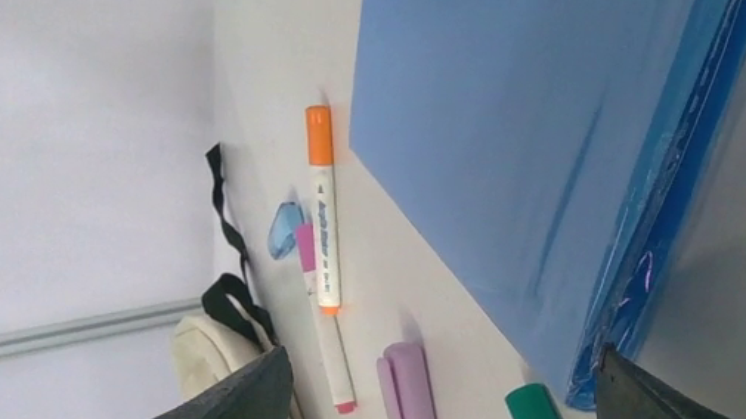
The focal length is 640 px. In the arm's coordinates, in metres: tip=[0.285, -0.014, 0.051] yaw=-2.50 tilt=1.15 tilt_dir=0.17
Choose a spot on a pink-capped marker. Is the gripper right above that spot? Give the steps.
Pink-capped marker: pixel (324, 322)
Where the gripper would land: (549, 336)
Offset right in the picture ≈ -0.236 m
Offset up in the picture ≈ -0.115 m (as if seen from straight overhead; perspective puts the point's pixel above the landing spot)
Picture right, in the arm's axes = (cos(yaw), sin(yaw)) = (cos(-2.50), sin(-2.50)) = (-0.801, -0.598)
Picture up, in the arm's axes = (-sin(yaw), cos(yaw)) = (0.598, -0.801)
Move = offset right * picture right + offset up * picture up = -0.236 * (-0.801, -0.598) + (-0.115) * (0.598, -0.801) = (0.120, 0.233) m
Goal = tip + move = (0.285, -0.014) + (0.120, 0.233) = (0.405, 0.219) m
Length of the move = sqrt(0.120^2 + 0.233^2) = 0.262 m
Lined up (within 0.02 m)? 0.262 >= 0.02, so no
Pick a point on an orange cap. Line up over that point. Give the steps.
Orange cap: pixel (319, 112)
Where the gripper would land: (549, 336)
Offset right in the picture ≈ -0.219 m
Offset up in the picture ≈ 0.018 m
Picture right, in the arm's axes = (cos(yaw), sin(yaw)) = (cos(-2.50), sin(-2.50)) = (-0.801, -0.598)
Picture up, in the arm's axes = (-sin(yaw), cos(yaw)) = (0.598, -0.801)
Move = offset right * picture right + offset up * picture up = -0.219 * (-0.801, -0.598) + 0.018 * (0.598, -0.801) = (0.186, 0.117) m
Goal = tip + move = (0.285, -0.014) + (0.186, 0.117) = (0.471, 0.103) m
Length of the move = sqrt(0.186^2 + 0.117^2) = 0.220 m
Lined up already (within 0.02 m)? 0.220 >= 0.02, so no
